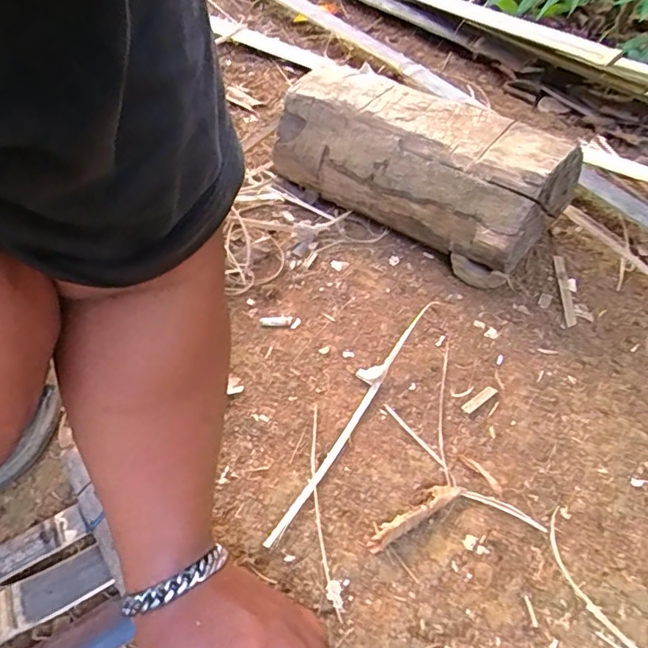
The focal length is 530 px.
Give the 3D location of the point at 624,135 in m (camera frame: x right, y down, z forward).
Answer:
(0.444, -0.278, 0.787)

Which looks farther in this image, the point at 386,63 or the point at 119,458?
the point at 386,63

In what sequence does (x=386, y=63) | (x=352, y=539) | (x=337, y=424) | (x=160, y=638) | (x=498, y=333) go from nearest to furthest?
(x=160, y=638) → (x=352, y=539) → (x=337, y=424) → (x=498, y=333) → (x=386, y=63)

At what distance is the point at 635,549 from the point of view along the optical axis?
38.7cm

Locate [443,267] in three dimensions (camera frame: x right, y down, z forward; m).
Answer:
(0.125, -0.060, 0.558)

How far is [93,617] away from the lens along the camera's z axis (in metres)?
0.363

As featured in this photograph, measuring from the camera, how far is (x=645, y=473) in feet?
1.390

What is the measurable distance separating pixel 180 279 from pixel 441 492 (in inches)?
10.80

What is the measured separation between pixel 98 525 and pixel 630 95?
0.911 metres

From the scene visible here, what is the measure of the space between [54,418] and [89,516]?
10.3cm

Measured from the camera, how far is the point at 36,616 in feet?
1.189

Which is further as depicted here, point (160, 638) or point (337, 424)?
point (337, 424)

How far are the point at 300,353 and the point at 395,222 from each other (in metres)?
0.173

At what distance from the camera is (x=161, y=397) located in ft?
0.858

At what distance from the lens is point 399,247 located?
0.584 meters

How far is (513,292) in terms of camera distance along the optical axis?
53.3 centimetres

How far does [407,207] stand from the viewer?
53.0 centimetres

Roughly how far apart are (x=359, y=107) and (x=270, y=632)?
465 millimetres

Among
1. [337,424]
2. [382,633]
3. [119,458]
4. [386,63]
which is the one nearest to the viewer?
[119,458]

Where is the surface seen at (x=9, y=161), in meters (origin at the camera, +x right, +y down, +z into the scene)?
(-0.086, -0.044, 0.146)

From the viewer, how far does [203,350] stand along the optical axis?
25.4cm

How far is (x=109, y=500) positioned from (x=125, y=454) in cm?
4.1

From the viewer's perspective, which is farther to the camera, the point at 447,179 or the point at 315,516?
the point at 447,179
